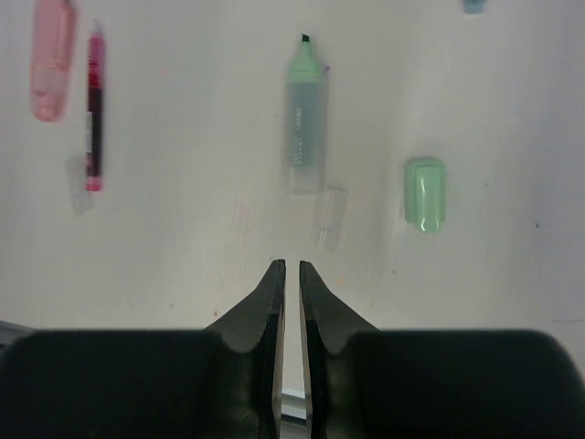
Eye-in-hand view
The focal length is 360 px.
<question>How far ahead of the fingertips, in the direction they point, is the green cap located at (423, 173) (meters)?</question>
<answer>0.084 meters</answer>
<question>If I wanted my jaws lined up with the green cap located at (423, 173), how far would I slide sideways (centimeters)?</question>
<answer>right by 8.1 centimeters</answer>
